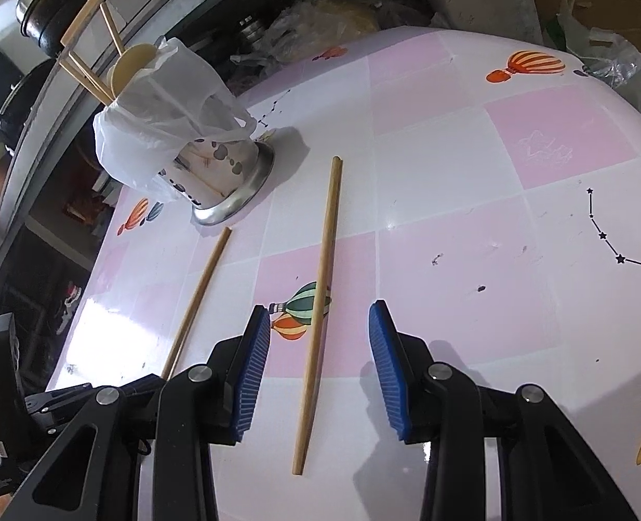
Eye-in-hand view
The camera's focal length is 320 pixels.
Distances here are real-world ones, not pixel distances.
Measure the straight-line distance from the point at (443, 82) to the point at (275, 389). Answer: About 29 centimeters
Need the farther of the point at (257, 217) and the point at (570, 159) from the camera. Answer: The point at (257, 217)
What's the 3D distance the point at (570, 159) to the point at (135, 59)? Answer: About 34 centimeters
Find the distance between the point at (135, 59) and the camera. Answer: About 20 centimeters
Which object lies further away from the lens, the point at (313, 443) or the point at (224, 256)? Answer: The point at (224, 256)
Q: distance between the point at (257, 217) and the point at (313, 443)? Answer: About 20 centimeters
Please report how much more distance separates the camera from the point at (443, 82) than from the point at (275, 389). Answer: About 6 centimeters
